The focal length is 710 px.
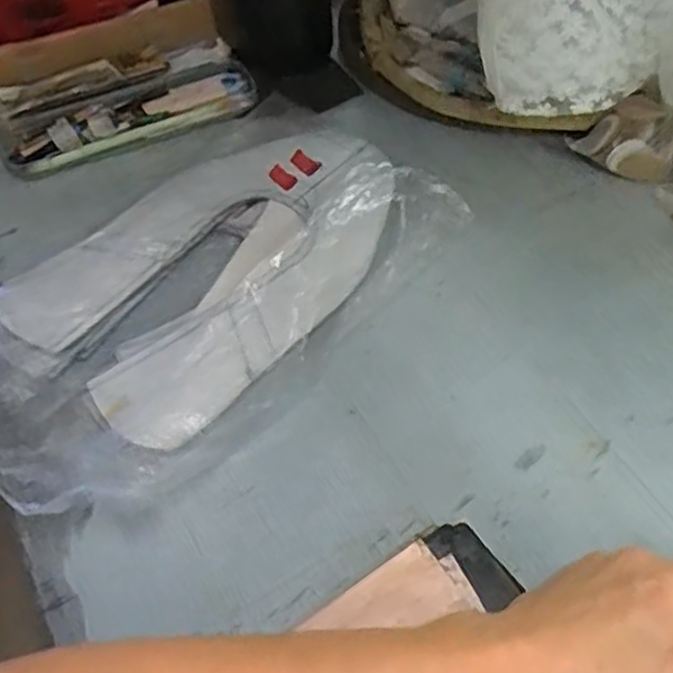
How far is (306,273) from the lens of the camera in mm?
492

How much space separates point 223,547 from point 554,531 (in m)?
0.194

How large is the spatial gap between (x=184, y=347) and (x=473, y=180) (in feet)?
0.889

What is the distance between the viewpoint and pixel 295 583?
401mm

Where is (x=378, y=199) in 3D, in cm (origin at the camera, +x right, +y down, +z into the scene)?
(3.1, -10.1, 51.8)

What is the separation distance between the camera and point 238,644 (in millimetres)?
292

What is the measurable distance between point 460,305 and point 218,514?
0.224m

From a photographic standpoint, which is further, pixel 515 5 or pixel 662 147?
pixel 662 147

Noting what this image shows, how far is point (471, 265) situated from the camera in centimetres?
53.1

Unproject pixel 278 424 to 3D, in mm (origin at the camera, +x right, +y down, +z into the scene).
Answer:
(-36, 56, 455)

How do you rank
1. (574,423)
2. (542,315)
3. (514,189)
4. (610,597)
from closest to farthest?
1. (610,597)
2. (574,423)
3. (542,315)
4. (514,189)

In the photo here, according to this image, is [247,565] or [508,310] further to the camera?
[508,310]

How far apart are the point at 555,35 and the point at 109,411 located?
399mm

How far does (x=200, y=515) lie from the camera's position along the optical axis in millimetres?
421

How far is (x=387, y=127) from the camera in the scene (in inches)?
24.96

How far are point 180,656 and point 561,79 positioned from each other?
1.485 ft

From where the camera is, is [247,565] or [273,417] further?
[273,417]

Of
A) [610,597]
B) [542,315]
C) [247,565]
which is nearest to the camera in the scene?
[610,597]

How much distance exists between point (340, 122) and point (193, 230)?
17.7cm

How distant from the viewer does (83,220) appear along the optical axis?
1.880 feet

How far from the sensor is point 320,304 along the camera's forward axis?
49.1cm

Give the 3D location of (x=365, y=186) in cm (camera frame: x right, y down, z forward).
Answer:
(2.2, -11.1, 52.5)

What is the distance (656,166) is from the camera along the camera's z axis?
560 mm
